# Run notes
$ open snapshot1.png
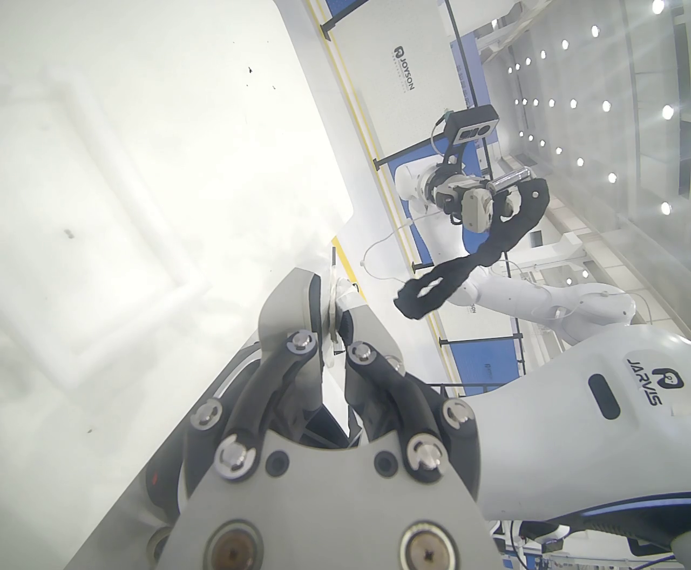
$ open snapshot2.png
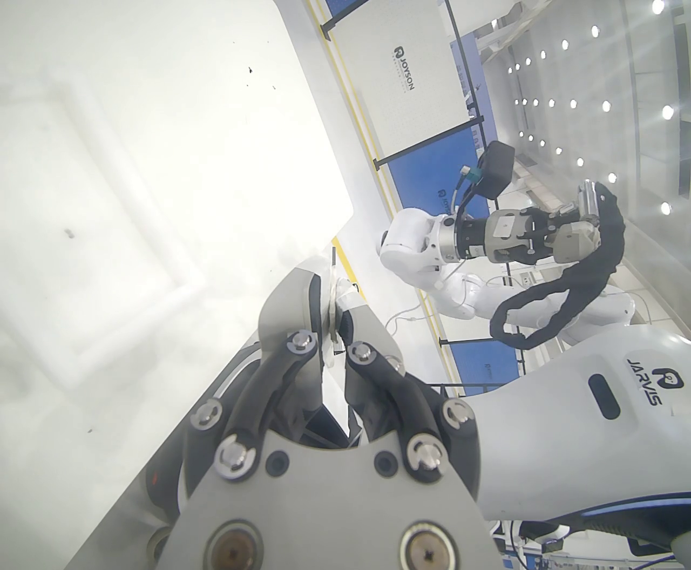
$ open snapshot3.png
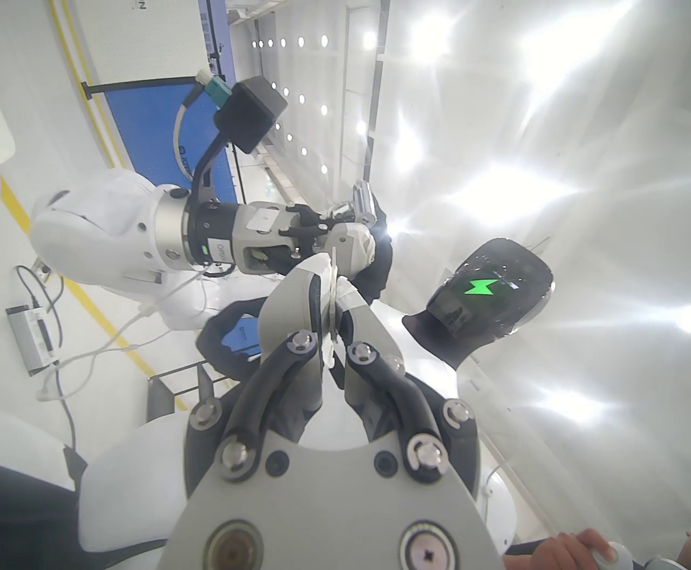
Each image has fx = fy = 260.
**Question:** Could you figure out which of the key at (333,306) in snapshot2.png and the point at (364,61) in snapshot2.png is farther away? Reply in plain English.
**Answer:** That would be the point at (364,61) in snapshot2.png.

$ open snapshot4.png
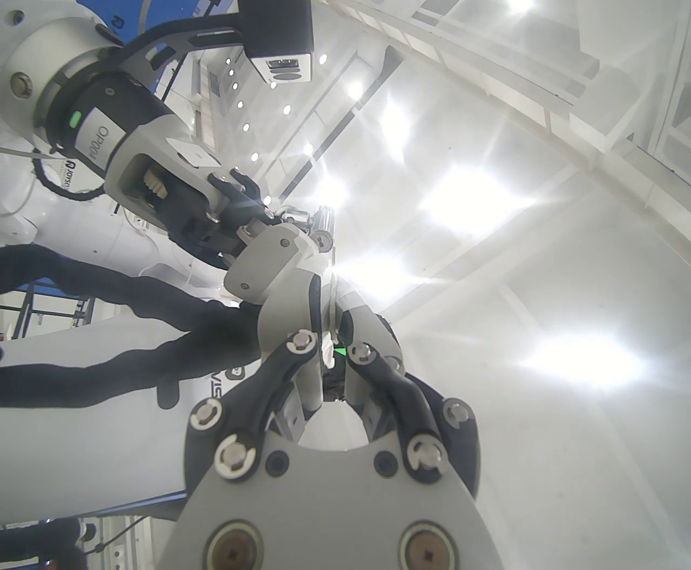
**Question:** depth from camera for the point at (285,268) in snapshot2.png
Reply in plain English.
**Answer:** 0.50 meters or so.

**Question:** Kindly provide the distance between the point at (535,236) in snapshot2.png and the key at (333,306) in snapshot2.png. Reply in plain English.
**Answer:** ~0.32 meters

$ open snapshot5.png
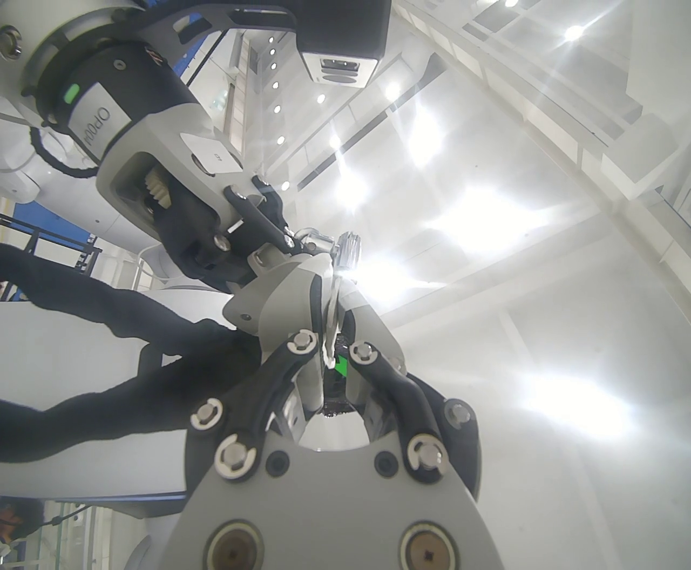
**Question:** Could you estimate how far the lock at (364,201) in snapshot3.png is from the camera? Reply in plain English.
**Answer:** It's 0.23 meters away.

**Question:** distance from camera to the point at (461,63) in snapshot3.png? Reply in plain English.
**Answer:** Depth: 3.78 meters.

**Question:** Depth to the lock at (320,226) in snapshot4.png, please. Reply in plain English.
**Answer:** 0.18 meters, roughly.

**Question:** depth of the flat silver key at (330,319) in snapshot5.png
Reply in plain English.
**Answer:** The camera is 0.12 meters from the flat silver key at (330,319) in snapshot5.png.

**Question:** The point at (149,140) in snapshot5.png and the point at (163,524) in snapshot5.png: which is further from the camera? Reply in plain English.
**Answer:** The point at (163,524) in snapshot5.png.

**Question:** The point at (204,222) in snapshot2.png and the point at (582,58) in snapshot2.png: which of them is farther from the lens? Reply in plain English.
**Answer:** The point at (582,58) in snapshot2.png lies farther out.

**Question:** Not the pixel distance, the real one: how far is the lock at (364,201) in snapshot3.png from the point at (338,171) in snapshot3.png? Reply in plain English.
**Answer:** Around 6.84 meters, point to point.

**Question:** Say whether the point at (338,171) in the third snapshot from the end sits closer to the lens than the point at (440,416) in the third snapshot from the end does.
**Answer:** No.

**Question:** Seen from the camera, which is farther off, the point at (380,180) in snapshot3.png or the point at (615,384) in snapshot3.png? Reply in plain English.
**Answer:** It would be the point at (380,180) in snapshot3.png.

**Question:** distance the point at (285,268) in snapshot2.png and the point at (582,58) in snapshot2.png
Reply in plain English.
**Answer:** I'd say 6.08 meters.

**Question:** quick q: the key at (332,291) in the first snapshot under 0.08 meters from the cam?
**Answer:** No.

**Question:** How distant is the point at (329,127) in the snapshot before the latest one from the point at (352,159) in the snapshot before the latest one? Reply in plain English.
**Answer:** Approximately 0.82 meters.

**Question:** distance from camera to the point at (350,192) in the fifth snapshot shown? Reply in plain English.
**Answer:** That's 5.50 meters.

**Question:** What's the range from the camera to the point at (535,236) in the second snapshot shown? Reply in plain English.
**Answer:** It's about 0.31 meters away.

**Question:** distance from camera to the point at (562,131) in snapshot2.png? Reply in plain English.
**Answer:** About 4.52 meters.

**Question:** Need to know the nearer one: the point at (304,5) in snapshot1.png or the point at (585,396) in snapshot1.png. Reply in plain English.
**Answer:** The point at (585,396) in snapshot1.png sits closer.

